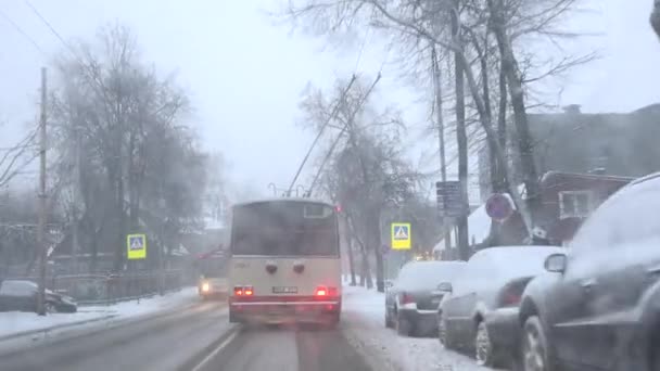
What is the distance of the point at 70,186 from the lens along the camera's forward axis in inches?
1711

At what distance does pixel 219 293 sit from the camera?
45.5m

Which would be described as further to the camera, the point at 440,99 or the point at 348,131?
the point at 348,131

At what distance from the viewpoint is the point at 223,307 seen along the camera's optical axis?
35.2m

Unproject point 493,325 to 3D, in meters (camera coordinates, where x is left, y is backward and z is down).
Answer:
(-1.94, -10.23, 1.67)

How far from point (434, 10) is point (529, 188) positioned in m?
4.29

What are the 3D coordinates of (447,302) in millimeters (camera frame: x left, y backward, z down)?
(-1802, -13195, 1786)

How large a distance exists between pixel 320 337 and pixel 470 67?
7.07 metres

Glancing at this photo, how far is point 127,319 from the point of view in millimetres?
27938

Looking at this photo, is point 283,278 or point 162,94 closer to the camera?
point 283,278

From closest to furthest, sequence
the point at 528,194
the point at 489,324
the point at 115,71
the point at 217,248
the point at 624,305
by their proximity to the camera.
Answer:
the point at 624,305, the point at 489,324, the point at 528,194, the point at 217,248, the point at 115,71

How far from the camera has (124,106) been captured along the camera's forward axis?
150 feet

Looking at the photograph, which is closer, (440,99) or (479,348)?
(479,348)

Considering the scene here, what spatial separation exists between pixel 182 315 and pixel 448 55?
45.1 ft

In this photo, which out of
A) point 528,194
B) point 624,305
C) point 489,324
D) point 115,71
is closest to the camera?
point 624,305

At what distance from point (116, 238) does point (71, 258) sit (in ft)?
17.2

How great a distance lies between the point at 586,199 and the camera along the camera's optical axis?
2820cm

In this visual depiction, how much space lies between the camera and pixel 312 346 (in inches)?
588

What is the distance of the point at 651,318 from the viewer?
18.7 ft

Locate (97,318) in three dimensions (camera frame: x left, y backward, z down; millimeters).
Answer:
(7633, -28266, 4359)

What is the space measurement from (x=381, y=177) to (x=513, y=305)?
35.4 m

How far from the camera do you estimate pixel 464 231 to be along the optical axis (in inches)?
946

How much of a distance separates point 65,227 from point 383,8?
3347 centimetres
